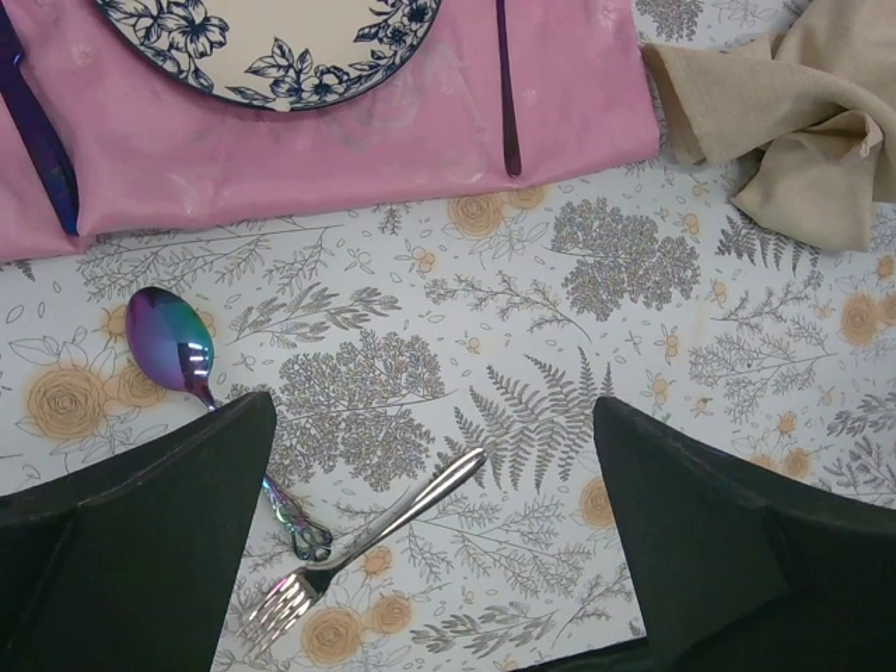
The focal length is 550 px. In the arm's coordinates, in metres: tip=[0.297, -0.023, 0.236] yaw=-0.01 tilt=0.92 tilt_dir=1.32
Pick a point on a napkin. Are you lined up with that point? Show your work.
Napkin: pixel (170, 157)
Going straight down, the gripper lands at: (339, 371)
Gap right in the picture ≈ -0.098 m
Gap up in the picture ≈ 0.124 m
Picture right, in the arm's axes = (cos(yaw), sin(yaw)) = (cos(-0.01), sin(-0.01)) = (1.000, -0.010)
Picture up, in the arm's axes = (-sin(yaw), cos(yaw)) = (0.010, 1.000)
Move = gap right × picture right + gap up × picture up = -0.098 × (1.000, -0.010) + 0.124 × (0.010, 1.000) = (-0.097, 0.125) m
Target = tip + move = (0.297, -0.023) + (-0.097, 0.125) = (0.200, 0.102) m
Distance to move = √((-0.097)² + 0.125²) = 0.158 m
Lined up (within 0.02 m)? 0.158 ≥ 0.02, so no
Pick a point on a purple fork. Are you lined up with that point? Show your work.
Purple fork: pixel (45, 147)
Going straight down, the gripper lands at: (339, 371)
Gap right in the picture ≈ -0.163 m
Gap up in the picture ≈ 0.126 m
Picture right, in the arm's axes = (cos(yaw), sin(yaw)) = (cos(-0.01), sin(-0.01)) = (1.000, -0.010)
Picture up, in the arm's axes = (-sin(yaw), cos(yaw)) = (0.010, 1.000)
Move = gap right × picture right + gap up × picture up = -0.163 × (1.000, -0.010) + 0.126 × (0.010, 1.000) = (-0.162, 0.128) m
Target = tip + move = (0.297, -0.023) + (-0.162, 0.128) = (0.135, 0.105) m
Distance to move = √((-0.162)² + 0.128²) = 0.206 m
Lined up (within 0.02 m)? 0.206 ≥ 0.02, so no
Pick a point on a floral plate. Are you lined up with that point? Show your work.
Floral plate: pixel (275, 55)
Going straight down, the gripper lands at: (339, 371)
Gap right in the picture ≈ -0.042 m
Gap up in the picture ≈ 0.193 m
Picture right, in the arm's axes = (cos(yaw), sin(yaw)) = (cos(-0.01), sin(-0.01)) = (1.000, -0.010)
Picture up, in the arm's axes = (-sin(yaw), cos(yaw)) = (0.010, 1.000)
Move = gap right × picture right + gap up × picture up = -0.042 × (1.000, -0.010) + 0.193 × (0.010, 1.000) = (-0.040, 0.193) m
Target = tip + move = (0.297, -0.023) + (-0.040, 0.193) = (0.257, 0.170) m
Distance to move = √((-0.040)² + 0.193²) = 0.197 m
Lined up (within 0.02 m)? 0.197 ≥ 0.02, so no
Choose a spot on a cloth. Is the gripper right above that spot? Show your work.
Cloth: pixel (807, 94)
Going straight down, the gripper lands at: (339, 371)
Gap right in the picture ≈ 0.284 m
Gap up in the picture ≈ 0.178 m
Picture right, in the arm's axes = (cos(yaw), sin(yaw)) = (cos(-0.01), sin(-0.01)) = (1.000, -0.010)
Picture up, in the arm's axes = (-sin(yaw), cos(yaw)) = (0.010, 1.000)
Move = gap right × picture right + gap up × picture up = 0.284 × (1.000, -0.010) + 0.178 × (0.010, 1.000) = (0.286, 0.175) m
Target = tip + move = (0.297, -0.023) + (0.286, 0.175) = (0.583, 0.152) m
Distance to move = √(0.286² + 0.175²) = 0.335 m
Lined up (within 0.02 m)? 0.335 ≥ 0.02, so no
